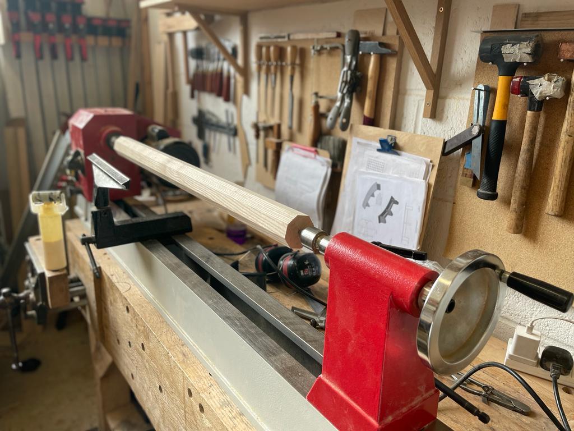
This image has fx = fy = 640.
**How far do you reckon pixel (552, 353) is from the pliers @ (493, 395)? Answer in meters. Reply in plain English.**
About 0.16 meters apart.

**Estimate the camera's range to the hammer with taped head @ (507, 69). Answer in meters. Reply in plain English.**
I'd say 1.27 meters.

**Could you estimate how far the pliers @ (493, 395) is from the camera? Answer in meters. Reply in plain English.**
Somewhere near 1.20 meters.

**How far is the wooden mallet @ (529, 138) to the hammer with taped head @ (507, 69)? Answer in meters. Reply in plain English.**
~0.15 meters

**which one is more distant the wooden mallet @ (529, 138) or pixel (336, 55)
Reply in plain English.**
Pixel (336, 55), it's more distant.

